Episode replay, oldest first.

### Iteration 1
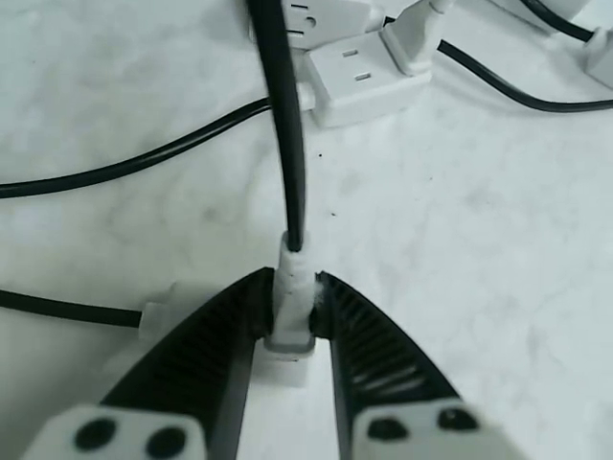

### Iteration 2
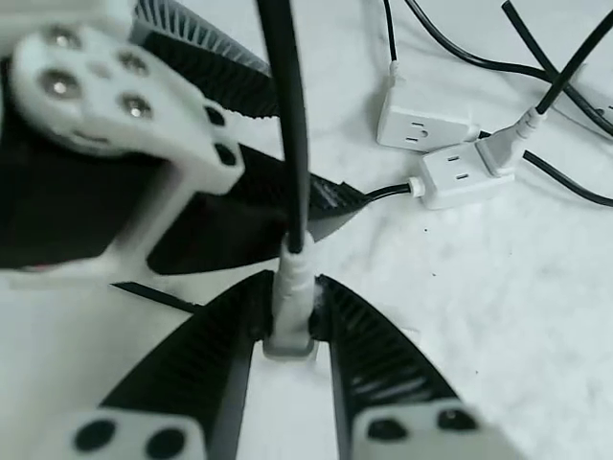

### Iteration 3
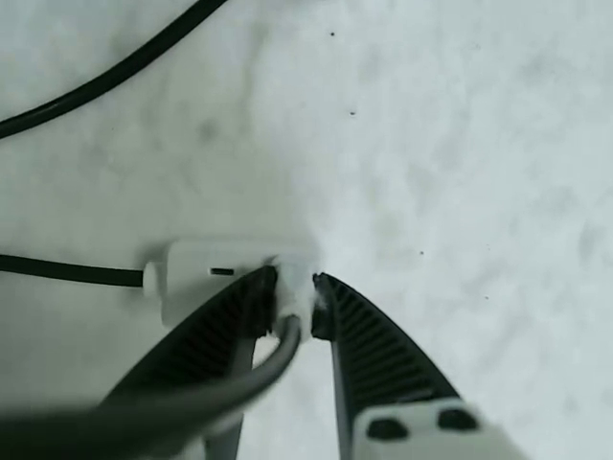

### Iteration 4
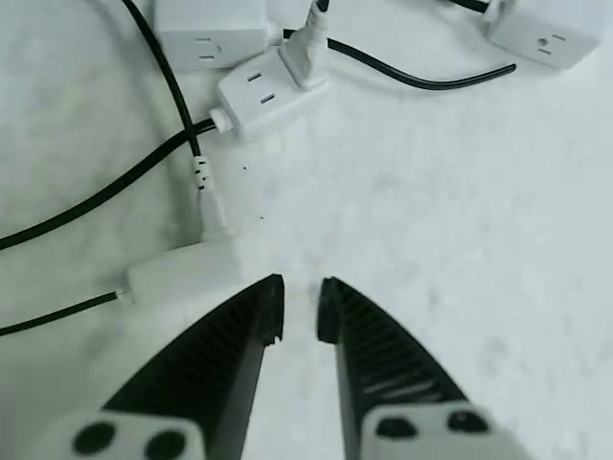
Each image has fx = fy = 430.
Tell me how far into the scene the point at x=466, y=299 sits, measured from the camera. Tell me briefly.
Looks like 217 millimetres.
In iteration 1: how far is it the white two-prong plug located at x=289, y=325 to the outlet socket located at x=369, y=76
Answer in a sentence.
It comes to 103 millimetres.
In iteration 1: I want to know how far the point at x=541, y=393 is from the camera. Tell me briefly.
About 167 millimetres.
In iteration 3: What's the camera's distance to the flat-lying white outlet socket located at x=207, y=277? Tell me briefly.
Approximately 147 millimetres.
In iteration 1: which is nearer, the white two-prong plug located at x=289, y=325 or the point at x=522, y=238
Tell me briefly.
Should be the white two-prong plug located at x=289, y=325.
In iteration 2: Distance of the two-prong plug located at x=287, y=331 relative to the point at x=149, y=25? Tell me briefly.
Close to 88 millimetres.
